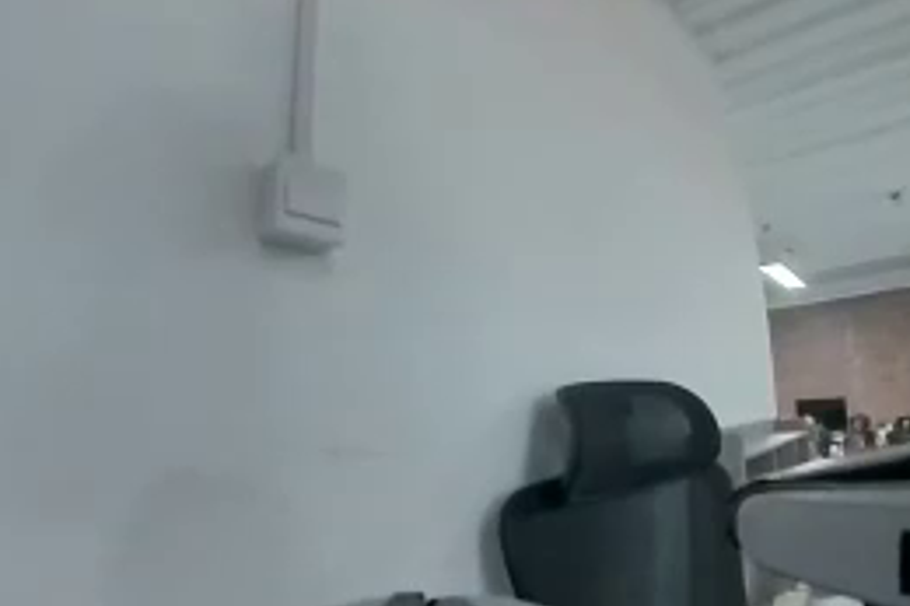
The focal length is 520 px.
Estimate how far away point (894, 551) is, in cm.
10.9
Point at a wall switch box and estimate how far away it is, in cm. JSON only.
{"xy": [302, 201], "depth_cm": 51.8}
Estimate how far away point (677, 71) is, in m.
1.65
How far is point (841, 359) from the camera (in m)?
5.43
